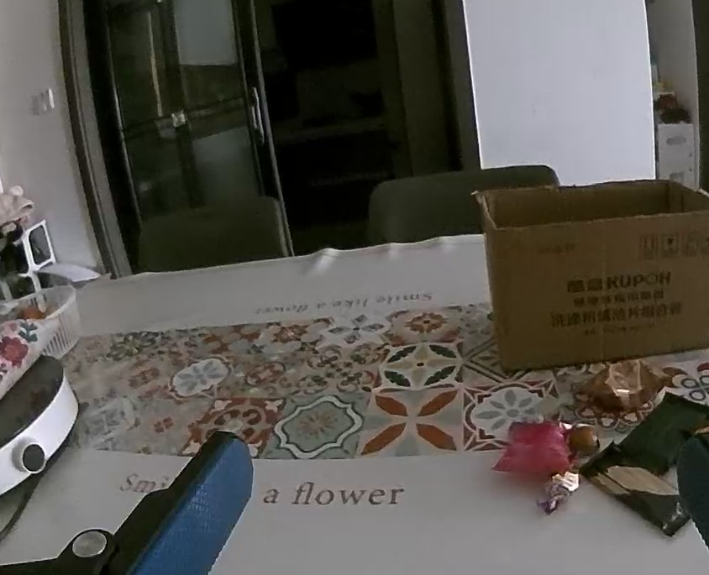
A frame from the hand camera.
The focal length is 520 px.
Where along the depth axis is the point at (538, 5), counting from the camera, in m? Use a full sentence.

The point at (538, 5) sits 1.362 m from the camera.

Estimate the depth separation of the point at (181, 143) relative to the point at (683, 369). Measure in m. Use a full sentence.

The difference in camera distance, the point at (181, 143) minus the point at (683, 369), is 1.482 m.

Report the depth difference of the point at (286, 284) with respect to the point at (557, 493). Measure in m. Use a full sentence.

Measured from the camera, the point at (286, 284) sits behind the point at (557, 493) by 0.554 m.

